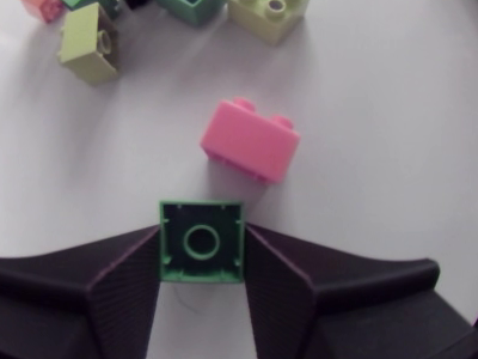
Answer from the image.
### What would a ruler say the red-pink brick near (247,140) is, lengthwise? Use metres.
0.031

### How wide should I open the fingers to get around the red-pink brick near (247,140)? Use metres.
0.020

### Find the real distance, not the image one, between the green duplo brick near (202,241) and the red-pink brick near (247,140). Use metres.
0.041

